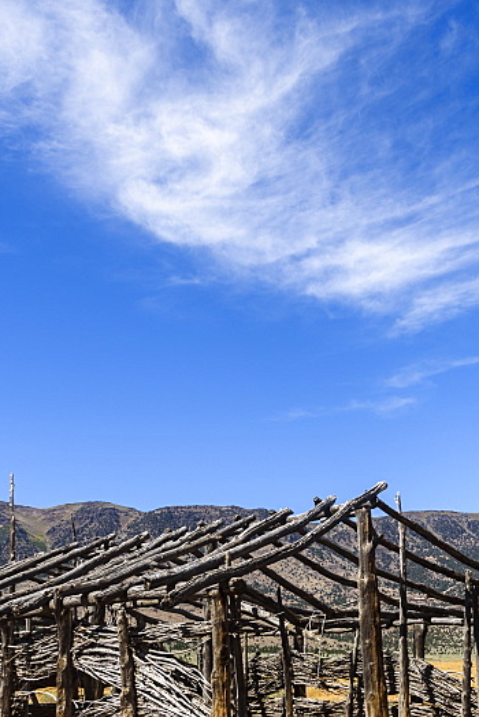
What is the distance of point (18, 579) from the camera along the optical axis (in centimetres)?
1445

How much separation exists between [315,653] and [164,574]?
35.4 feet

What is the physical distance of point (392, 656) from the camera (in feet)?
58.3

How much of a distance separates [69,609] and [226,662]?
2849 mm

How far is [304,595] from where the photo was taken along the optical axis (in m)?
15.0

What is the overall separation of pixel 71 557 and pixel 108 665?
2.36 metres

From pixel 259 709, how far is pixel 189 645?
402 cm

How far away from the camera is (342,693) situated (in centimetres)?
2296

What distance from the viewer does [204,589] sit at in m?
11.0

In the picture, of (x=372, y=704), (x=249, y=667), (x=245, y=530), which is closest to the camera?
(x=372, y=704)

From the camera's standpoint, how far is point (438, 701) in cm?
1695

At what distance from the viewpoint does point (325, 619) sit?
51.2ft

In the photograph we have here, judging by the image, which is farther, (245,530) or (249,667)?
(249,667)

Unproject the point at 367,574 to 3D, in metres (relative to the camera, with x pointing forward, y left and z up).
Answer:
(11.52, -1.88, -3.27)

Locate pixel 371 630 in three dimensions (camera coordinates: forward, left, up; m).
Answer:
(11.25, -1.91, -4.02)

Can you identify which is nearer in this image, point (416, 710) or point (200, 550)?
point (200, 550)

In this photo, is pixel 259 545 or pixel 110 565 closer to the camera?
pixel 259 545

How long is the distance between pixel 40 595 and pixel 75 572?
110 centimetres

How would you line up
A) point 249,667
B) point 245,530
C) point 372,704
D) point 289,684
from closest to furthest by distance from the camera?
point 372,704, point 245,530, point 289,684, point 249,667

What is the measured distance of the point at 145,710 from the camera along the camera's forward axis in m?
13.6

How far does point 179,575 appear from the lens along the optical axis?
36.3 ft

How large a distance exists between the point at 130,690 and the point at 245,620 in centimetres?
439

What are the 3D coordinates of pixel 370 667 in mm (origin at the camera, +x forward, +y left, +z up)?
(11176, -1882, -4536)
